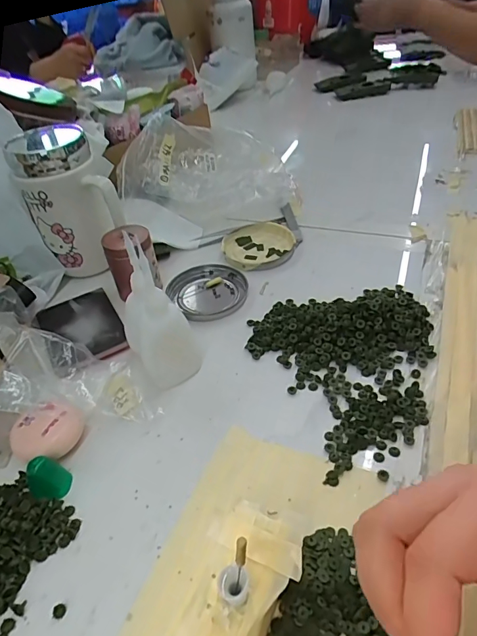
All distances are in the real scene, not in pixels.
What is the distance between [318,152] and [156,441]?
917 millimetres

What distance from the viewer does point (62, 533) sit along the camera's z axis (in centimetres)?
26.4

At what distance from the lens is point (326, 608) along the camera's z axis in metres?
0.222

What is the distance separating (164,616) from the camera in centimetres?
23.1

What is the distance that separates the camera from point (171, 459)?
0.982 feet

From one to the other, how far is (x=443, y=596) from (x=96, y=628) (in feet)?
0.594

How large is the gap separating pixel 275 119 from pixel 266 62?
173mm

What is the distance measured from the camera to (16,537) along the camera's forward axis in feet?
0.851

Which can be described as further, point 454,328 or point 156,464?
point 454,328

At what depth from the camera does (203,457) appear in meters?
0.297

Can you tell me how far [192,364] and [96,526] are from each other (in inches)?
4.95

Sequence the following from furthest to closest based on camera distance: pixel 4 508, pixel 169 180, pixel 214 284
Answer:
pixel 169 180 → pixel 214 284 → pixel 4 508

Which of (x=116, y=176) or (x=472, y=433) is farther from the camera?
(x=116, y=176)

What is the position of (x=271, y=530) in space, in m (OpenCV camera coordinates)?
(0.017, 0.110, 0.225)

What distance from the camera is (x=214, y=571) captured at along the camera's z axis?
215 millimetres

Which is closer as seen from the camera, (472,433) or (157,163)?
(472,433)

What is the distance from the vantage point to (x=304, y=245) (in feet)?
1.593

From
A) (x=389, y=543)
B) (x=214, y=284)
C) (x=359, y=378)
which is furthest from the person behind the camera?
(x=214, y=284)

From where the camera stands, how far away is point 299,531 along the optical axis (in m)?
0.226

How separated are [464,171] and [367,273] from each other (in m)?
0.242

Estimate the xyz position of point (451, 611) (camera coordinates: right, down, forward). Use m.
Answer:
(0.068, 0.093, 0.139)

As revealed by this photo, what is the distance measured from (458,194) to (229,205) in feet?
0.933

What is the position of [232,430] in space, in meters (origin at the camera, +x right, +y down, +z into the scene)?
(-0.004, 0.080, 0.310)
